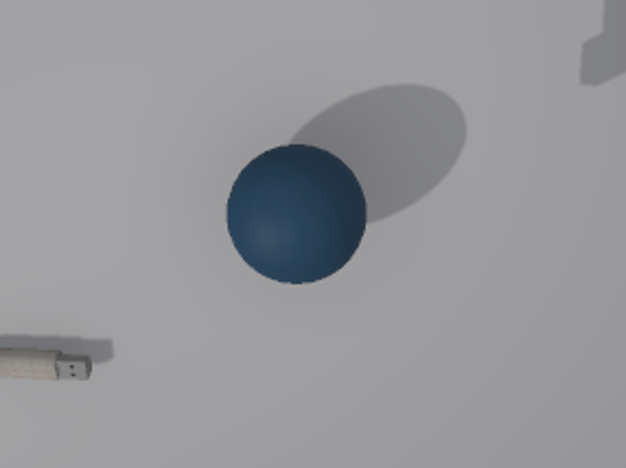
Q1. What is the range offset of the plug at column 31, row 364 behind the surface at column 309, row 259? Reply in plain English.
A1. Depth difference is 43 millimeters.

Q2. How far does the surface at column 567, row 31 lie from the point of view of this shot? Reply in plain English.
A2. Approximately 195 millimeters.

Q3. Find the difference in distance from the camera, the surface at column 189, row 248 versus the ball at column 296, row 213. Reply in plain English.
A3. 47 millimeters more distance.

